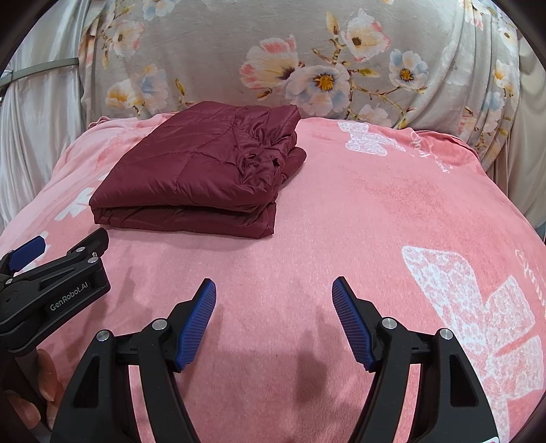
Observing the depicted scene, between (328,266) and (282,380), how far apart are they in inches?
4.19

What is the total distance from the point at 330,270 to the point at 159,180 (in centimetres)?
18.2

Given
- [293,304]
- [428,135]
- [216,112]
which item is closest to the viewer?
[293,304]

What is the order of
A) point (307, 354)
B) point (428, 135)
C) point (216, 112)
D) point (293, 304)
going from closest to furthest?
point (307, 354)
point (293, 304)
point (216, 112)
point (428, 135)

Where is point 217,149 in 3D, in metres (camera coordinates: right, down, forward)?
(-0.062, -0.087, 0.212)

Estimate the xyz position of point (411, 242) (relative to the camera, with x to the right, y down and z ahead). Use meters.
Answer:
(0.157, 0.015, 0.207)

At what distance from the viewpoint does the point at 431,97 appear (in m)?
0.484

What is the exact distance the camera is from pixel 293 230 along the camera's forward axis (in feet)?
0.735

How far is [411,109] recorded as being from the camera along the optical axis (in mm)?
551

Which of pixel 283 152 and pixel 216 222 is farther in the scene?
pixel 283 152

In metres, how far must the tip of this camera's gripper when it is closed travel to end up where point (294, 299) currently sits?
0.037

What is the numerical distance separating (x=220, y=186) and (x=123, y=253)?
14.0 centimetres

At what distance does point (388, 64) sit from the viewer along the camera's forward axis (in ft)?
1.503

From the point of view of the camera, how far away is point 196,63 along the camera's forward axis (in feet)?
1.570

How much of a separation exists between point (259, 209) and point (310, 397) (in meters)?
0.164

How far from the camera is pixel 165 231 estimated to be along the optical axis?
21.9 centimetres

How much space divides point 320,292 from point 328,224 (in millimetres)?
93

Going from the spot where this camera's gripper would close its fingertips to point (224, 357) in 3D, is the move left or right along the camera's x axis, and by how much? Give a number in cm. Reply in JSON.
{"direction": "left", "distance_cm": 3.4}

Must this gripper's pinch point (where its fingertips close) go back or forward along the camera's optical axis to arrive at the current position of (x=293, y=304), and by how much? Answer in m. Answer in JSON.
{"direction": "forward", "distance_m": 0.025}

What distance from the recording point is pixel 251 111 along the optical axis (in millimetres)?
293

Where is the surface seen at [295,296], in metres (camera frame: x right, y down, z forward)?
(0.017, 0.053, 0.160)

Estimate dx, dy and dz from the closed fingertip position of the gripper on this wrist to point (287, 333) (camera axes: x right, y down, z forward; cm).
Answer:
(0.8, 3.7, 0.6)

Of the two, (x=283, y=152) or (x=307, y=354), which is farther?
(x=283, y=152)

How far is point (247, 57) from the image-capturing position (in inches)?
18.39

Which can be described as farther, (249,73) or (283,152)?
(249,73)

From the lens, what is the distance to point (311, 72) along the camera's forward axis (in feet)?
1.665

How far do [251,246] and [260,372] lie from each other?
0.119m
